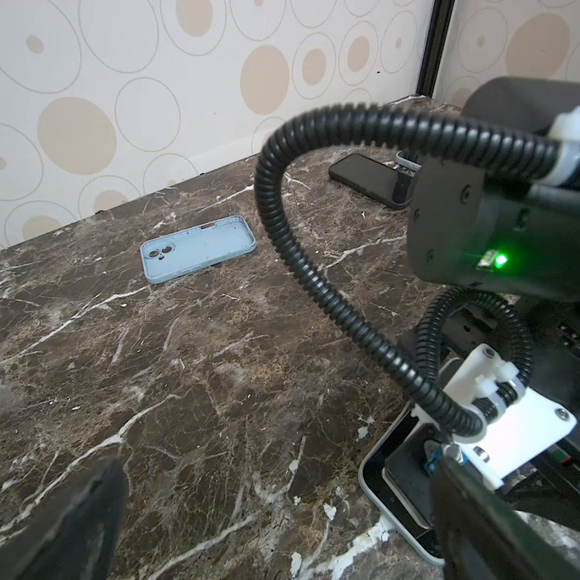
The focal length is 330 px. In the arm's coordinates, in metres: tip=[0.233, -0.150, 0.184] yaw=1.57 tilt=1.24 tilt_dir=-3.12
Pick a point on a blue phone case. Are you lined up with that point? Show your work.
Blue phone case: at (179, 253)
Going straight down, the gripper lands at: (296, 568)
Offset right in the image ≈ -0.142 m
Offset up in the image ≈ 0.318 m
Image right, in the arm's axes = (cos(yaw), sin(yaw)) = (cos(1.57), sin(1.57)) = (0.001, 1.000)
Image up, in the arm's axes = (-sin(yaw), cos(yaw)) = (-1.000, 0.001)
Move = offset right · image right + offset up · image up = -0.142 · (0.001, 1.000) + 0.318 · (-1.000, 0.001) = (-0.318, -0.142) m
New position = tip + move = (0.233, -0.150) + (-0.318, -0.142) = (-0.085, -0.292) m
Length of the move = √((-0.318)² + (-0.142)²) = 0.348 m
Lined up (within 0.02 m)? 0.348 ≥ 0.02, so no
